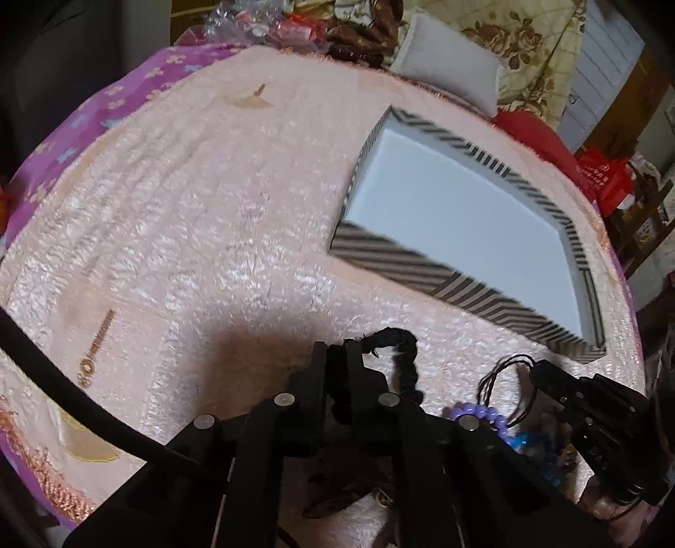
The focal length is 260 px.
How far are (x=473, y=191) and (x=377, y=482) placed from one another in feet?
0.996

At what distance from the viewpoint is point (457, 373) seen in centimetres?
15.8

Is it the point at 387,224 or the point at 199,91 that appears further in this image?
the point at 199,91

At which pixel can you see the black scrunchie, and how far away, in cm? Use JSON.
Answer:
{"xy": [403, 352], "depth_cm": 15.3}

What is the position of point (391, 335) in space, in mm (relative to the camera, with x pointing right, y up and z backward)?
(33, -32, -154)

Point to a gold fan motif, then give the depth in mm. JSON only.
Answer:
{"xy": [249, 98], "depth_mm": 271}

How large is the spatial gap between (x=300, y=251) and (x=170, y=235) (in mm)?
97

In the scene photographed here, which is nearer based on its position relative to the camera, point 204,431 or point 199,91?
point 204,431

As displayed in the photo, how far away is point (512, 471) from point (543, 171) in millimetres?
670

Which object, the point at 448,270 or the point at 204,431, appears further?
the point at 448,270

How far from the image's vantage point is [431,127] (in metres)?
0.266

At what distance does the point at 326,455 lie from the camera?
0.378 feet

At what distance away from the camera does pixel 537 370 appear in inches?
5.87

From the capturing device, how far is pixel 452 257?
0.667ft

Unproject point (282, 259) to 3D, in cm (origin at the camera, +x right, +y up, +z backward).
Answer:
(-3.6, 1.6, -16.8)

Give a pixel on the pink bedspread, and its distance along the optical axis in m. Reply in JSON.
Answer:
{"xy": [190, 219], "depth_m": 0.165}

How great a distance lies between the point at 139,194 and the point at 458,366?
28.7 centimetres

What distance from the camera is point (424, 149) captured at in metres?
0.283

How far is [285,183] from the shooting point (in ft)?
0.666

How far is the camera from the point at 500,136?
1.475 feet
